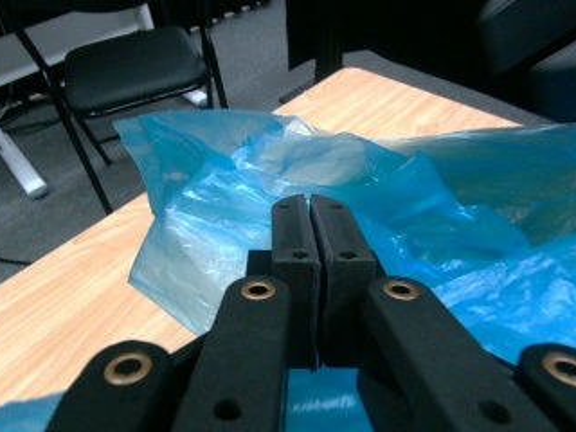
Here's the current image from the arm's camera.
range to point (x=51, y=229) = 1243 millimeters
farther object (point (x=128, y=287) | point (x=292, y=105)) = point (x=292, y=105)
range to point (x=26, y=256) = 1171 millimeters
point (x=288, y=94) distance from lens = 1667 millimeters
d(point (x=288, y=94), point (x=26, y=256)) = 1151 millimeters
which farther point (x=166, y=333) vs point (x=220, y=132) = point (x=166, y=333)
